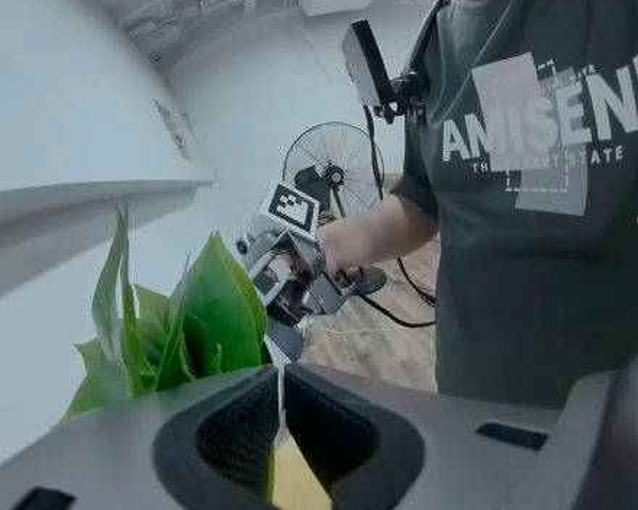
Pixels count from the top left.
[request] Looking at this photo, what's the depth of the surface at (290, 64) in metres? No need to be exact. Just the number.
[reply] 2.1
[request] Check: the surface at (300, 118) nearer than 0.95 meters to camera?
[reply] no
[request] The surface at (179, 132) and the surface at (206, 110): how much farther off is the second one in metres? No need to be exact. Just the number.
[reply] 0.4
